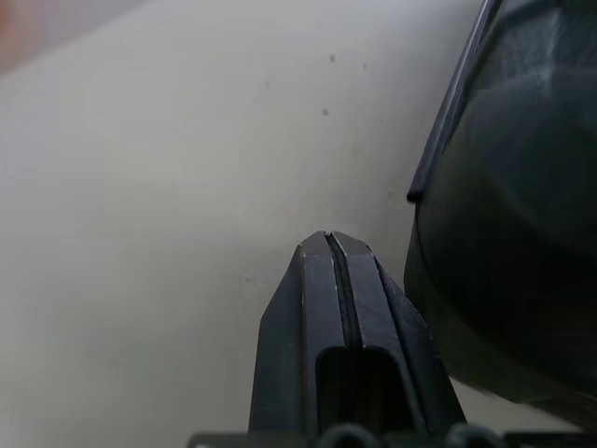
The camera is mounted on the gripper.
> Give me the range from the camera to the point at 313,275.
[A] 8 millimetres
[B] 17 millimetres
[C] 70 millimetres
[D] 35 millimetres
C
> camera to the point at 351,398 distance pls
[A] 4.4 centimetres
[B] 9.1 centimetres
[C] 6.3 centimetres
C
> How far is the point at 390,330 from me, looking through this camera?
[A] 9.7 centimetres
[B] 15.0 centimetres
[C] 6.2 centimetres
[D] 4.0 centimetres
C
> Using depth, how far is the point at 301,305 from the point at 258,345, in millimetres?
10 millimetres
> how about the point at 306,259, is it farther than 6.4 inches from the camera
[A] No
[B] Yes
A
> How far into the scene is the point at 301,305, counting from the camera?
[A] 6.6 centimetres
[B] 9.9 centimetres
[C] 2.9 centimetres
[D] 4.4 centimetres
A
